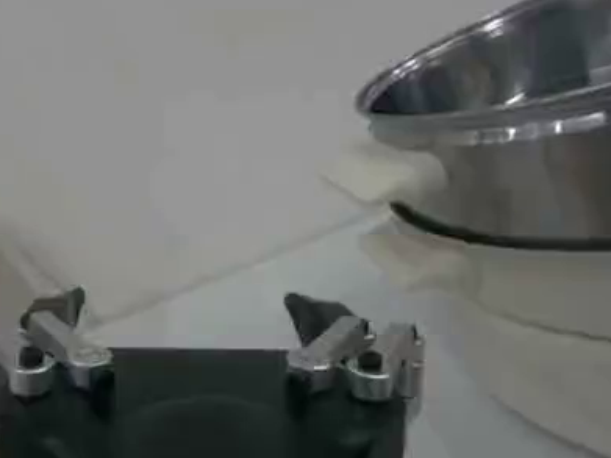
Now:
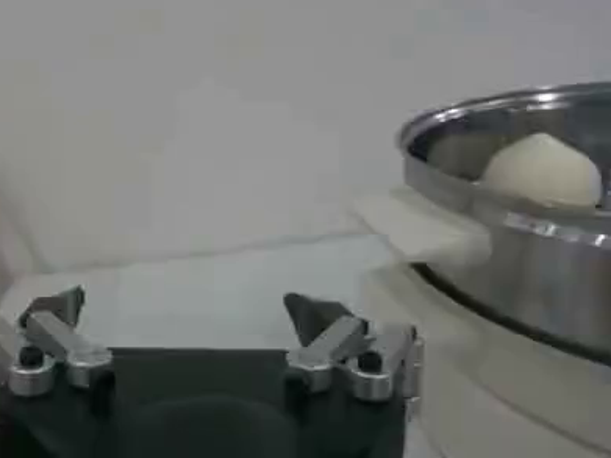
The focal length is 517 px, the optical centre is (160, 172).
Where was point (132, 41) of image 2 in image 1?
[118, 89]
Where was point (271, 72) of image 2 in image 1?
[253, 80]
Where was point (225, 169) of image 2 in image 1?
[239, 181]
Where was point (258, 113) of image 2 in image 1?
[253, 120]
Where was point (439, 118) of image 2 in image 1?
[398, 73]
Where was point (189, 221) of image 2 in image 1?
[220, 240]
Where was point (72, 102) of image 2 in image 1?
[81, 159]
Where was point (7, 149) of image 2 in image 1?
[35, 218]
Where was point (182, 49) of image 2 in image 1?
[165, 83]
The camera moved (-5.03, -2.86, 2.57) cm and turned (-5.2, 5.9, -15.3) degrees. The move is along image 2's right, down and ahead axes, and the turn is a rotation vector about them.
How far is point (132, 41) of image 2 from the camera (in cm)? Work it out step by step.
Same point in image 1: (118, 89)
Lens distortion: small
Without the rotation = (118, 89) rotated by (5.2, -5.9, 15.3) degrees = (94, 24)
Disparity in x = 94 - 132 = -38 px
Pixels from centre = 94 - 160 = -66 px
Depth = (focal length · move right - pixels from centre · move ahead) / disparity = (517 · (-5.03) - (-66) · 2.57) / (-38) = (-2600.51 - (-169.62)) / (-38) = -2430.89 / (-38) = 64.0 cm
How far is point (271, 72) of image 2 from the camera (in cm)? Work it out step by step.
Same point in image 1: (253, 80)
Lens distortion: small
Without the rotation = (253, 80) rotated by (5.2, -5.9, 15.3) degrees = (228, 54)
Disparity in x = 228 - 271 = -43 px
Pixels from centre = 228 - 160 = 68 px
Depth = (focal length · move right - pixels from centre · move ahead) / disparity = (517 · (-5.03) - 68 · 2.57) / (-43) = (-2600.51 - 174.76) / (-43) = -2775.27 / (-43) = 64.5 cm
